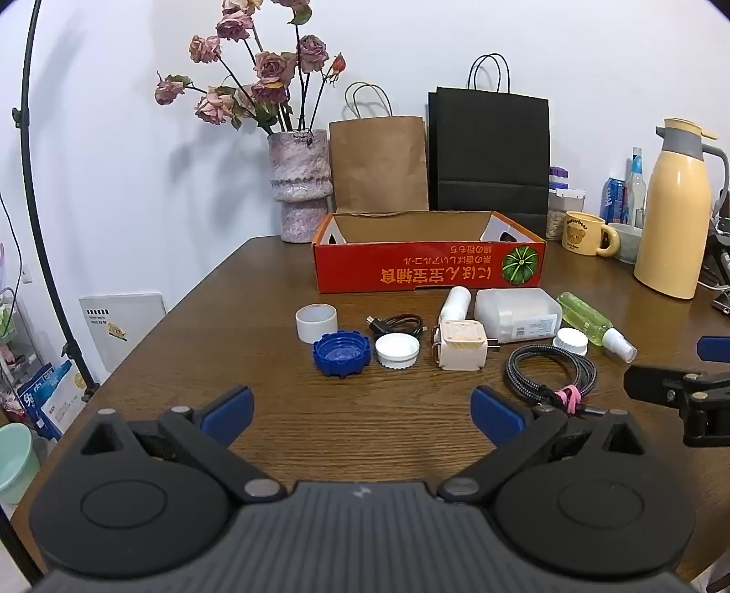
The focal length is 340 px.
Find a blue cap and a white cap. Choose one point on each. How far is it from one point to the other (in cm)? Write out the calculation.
Blue cap: pixel (341, 355), depth ≈ 30.6 cm
White cap: pixel (397, 350), depth ≈ 31.0 cm
Gap across the image ≈ 5.1 cm
Depth gap = 31.0 - 30.6 = 0.4 cm
Straight-line distance = √(gap across the image² + depth gap²) = √(5.1² + 0.4²) = 5.1 cm
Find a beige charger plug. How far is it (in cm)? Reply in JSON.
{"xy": [461, 350], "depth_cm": 29.1}
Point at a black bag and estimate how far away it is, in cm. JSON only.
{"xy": [488, 151], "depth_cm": 60.9}
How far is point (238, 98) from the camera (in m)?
0.605
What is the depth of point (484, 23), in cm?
55.9
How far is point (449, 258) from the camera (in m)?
0.440
